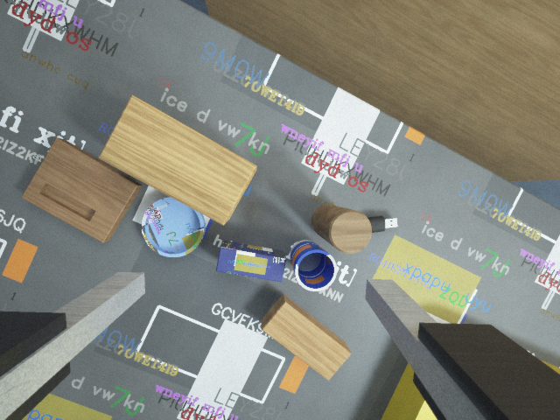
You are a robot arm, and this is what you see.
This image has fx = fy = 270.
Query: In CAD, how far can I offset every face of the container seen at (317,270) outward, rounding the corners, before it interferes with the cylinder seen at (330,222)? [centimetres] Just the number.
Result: 0.7
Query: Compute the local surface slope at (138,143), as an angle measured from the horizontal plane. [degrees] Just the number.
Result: 0
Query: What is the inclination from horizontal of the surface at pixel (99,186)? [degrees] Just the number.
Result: 0
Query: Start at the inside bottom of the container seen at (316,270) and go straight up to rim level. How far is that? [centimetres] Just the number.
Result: 4.4
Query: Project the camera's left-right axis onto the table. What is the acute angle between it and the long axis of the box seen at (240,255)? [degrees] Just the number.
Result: 11
